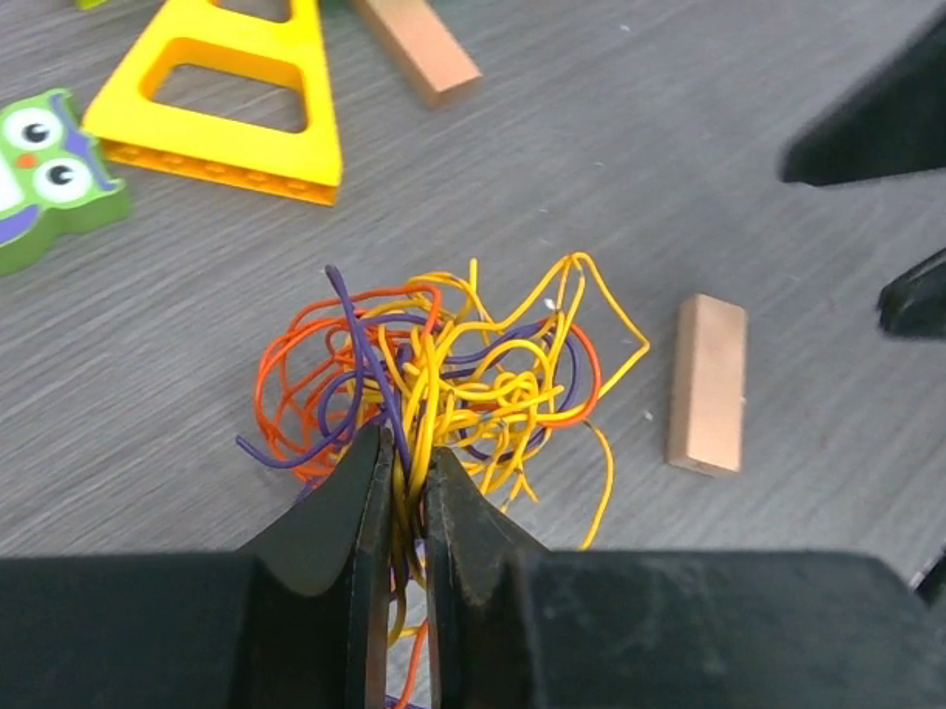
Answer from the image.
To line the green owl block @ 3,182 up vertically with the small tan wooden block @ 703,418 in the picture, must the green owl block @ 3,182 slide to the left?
No.
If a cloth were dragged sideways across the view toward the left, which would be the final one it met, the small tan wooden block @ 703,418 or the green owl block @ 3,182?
The green owl block.
